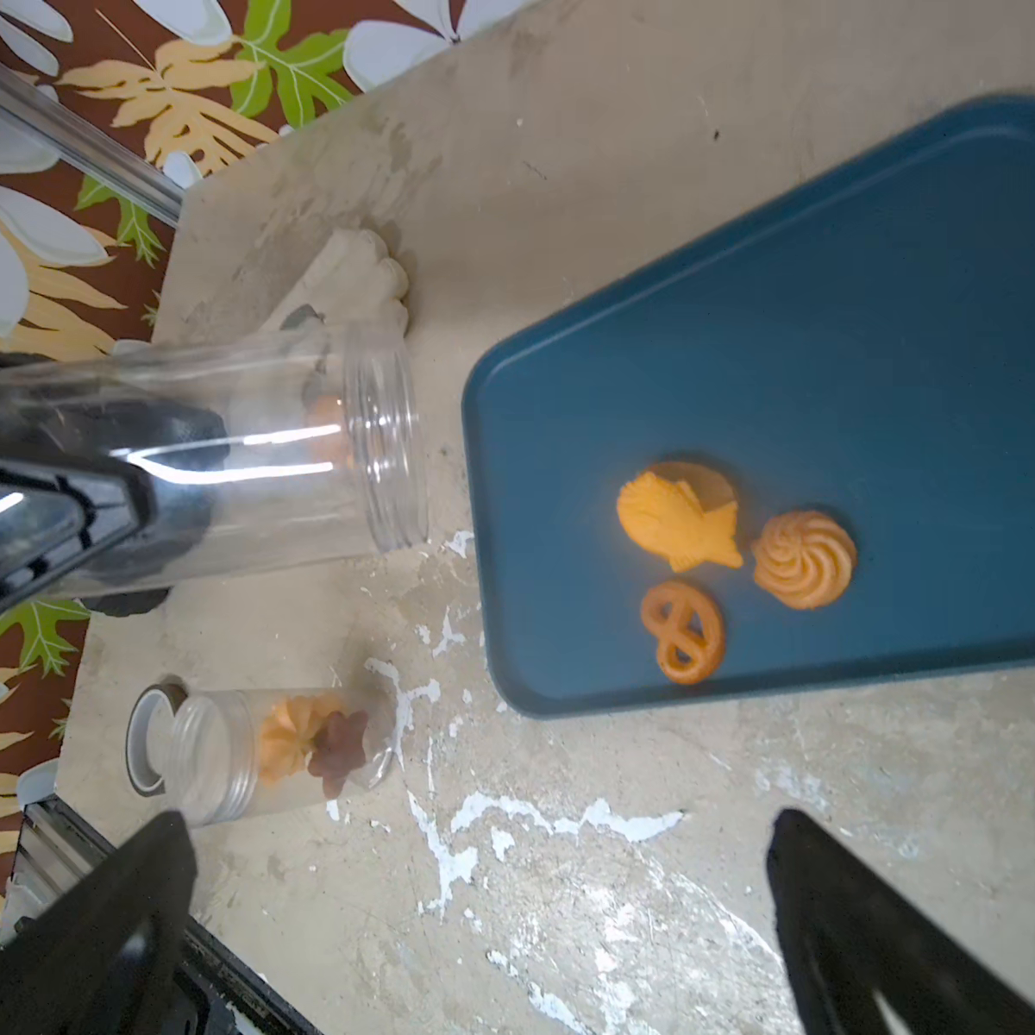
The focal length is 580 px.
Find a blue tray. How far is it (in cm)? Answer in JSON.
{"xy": [918, 350], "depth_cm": 25.6}
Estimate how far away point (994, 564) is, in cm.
22.8
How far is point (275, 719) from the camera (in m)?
0.325
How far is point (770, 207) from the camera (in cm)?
29.5
